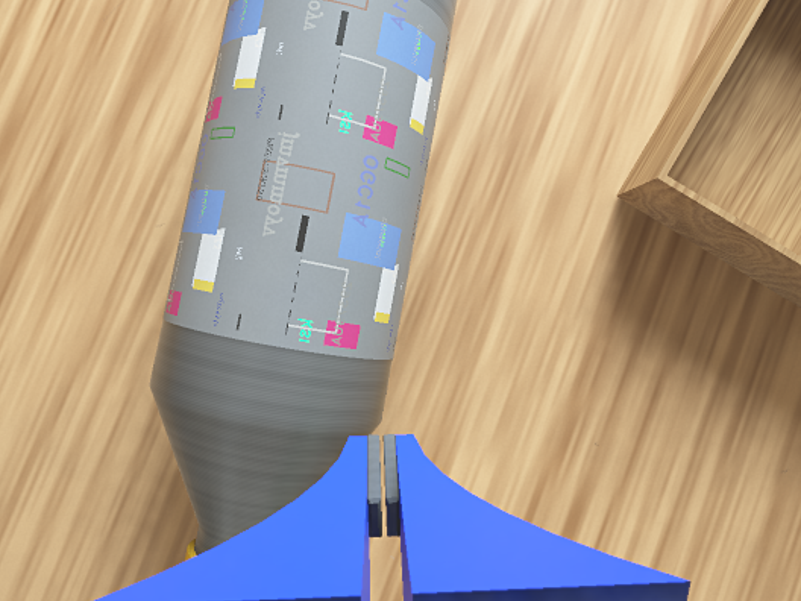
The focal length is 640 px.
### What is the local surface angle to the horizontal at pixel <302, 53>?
6 degrees

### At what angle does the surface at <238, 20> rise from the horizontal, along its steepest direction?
48 degrees

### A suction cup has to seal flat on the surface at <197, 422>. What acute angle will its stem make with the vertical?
37 degrees

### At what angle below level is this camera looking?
87 degrees

